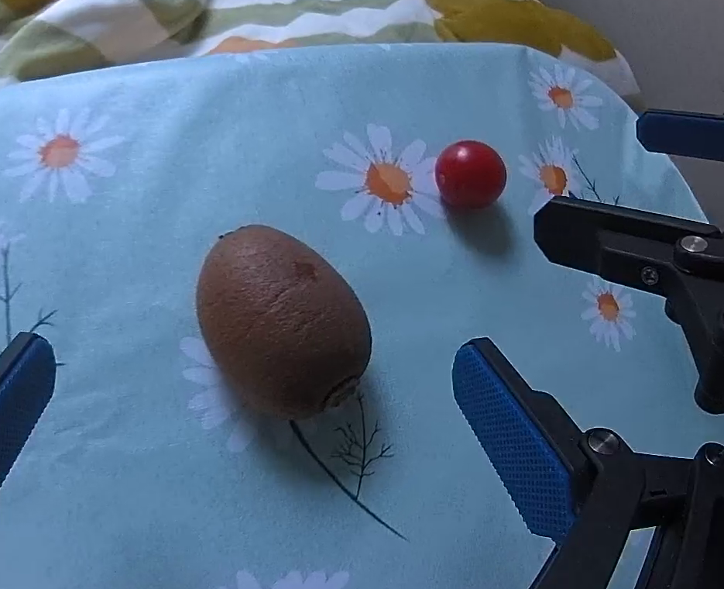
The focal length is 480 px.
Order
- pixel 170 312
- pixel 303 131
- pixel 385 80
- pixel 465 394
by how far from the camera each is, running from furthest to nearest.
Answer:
pixel 385 80
pixel 303 131
pixel 170 312
pixel 465 394

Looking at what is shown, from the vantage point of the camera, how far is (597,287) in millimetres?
220

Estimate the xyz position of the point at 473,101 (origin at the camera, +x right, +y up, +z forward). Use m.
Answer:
(0.066, 0.103, 0.247)

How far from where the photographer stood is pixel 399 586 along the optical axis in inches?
5.81

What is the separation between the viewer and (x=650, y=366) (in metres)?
0.21

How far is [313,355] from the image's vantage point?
13.8cm

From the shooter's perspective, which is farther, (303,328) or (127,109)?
(127,109)

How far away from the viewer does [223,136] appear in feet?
0.64

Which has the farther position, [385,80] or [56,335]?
[385,80]

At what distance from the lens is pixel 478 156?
196mm

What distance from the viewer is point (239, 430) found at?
15.4 centimetres

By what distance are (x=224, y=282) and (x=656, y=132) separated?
0.19m

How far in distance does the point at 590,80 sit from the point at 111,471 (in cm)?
33.8

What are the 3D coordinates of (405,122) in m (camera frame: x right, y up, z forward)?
(0.024, 0.084, 0.227)

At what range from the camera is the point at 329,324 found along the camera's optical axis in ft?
0.46

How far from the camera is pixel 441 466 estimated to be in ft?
0.55

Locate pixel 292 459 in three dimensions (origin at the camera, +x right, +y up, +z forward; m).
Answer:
(-0.021, -0.057, 0.156)

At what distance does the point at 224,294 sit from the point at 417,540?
0.364 feet

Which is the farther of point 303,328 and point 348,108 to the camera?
point 348,108

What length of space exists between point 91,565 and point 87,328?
87 millimetres

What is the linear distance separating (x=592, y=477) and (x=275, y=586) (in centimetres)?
11.2

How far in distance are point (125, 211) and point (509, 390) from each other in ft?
0.51

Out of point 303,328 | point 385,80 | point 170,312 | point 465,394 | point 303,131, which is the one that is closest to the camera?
point 465,394
